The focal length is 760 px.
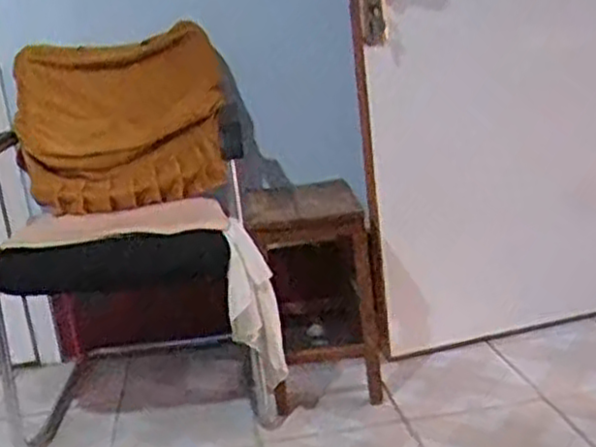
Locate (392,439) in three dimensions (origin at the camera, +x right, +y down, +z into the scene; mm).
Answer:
(170, 387, 1368)

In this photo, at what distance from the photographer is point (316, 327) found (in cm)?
181.2

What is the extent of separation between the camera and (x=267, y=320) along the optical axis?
142.6cm

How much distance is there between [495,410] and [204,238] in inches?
24.53

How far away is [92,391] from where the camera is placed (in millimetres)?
1672

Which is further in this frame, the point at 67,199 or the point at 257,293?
the point at 67,199

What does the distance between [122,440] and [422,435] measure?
22.75 inches

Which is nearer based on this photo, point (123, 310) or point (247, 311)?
point (247, 311)

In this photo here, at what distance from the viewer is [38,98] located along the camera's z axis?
1.657 metres

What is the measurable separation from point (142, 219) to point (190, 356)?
0.366 meters

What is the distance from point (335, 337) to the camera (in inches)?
70.57

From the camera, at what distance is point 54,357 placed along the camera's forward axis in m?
1.833

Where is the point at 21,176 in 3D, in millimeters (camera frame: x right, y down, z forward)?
(-656, -111, 1797)

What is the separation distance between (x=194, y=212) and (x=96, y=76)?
1.441 ft

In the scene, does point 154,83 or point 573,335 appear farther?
point 154,83

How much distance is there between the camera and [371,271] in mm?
1427

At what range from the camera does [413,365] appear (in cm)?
151.7

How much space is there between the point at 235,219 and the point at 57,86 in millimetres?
556

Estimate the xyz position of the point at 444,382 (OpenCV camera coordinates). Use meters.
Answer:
(0.280, 0.305, 1.466)

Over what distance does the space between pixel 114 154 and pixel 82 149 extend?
7.6 cm

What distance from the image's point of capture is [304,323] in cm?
182.6
